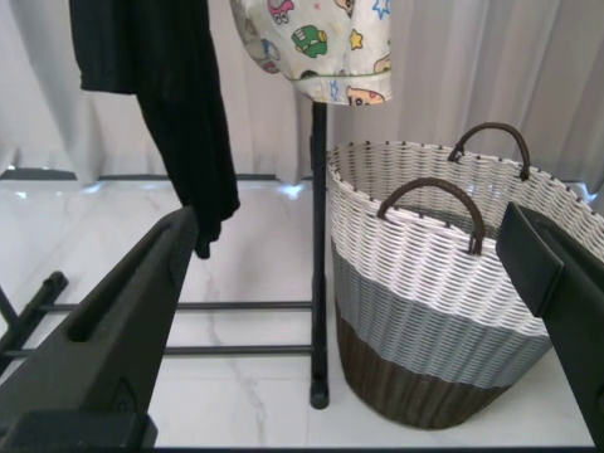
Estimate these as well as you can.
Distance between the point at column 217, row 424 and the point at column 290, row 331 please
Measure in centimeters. Around 28.2 cm.
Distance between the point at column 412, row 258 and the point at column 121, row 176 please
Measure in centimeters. Around 142.2 cm.
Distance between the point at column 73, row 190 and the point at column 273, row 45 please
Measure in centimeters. Around 132.7 cm.
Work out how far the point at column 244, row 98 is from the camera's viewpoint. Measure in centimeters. The point at column 244, row 98 sits about 154.0 cm away.
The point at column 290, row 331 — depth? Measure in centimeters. It's about 102.6 cm away.
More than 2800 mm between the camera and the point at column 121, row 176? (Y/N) N.
